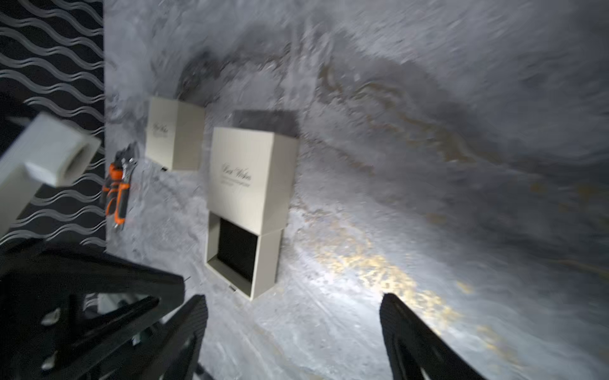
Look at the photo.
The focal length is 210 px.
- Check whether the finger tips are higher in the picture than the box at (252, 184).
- No.
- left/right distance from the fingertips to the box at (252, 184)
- Approximately 3.8cm left.
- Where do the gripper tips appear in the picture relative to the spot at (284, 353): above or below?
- The gripper tips appear above the spot at (284, 353) in the picture.
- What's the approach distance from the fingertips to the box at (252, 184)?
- Around 9.8cm forward.
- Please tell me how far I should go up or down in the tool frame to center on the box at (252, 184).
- Go 0.9cm up.
